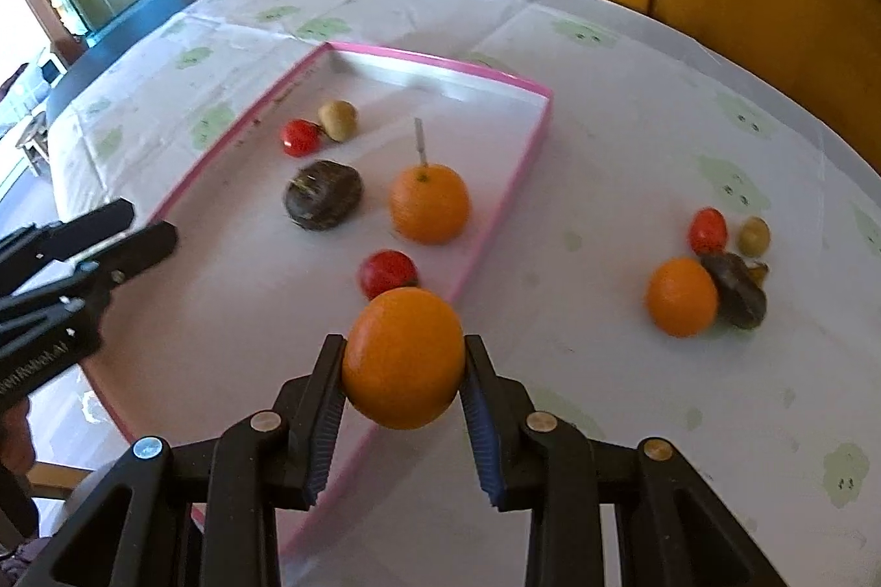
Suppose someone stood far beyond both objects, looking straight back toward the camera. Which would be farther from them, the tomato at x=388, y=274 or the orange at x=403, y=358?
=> the orange
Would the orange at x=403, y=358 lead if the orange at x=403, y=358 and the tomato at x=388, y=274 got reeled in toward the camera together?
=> yes
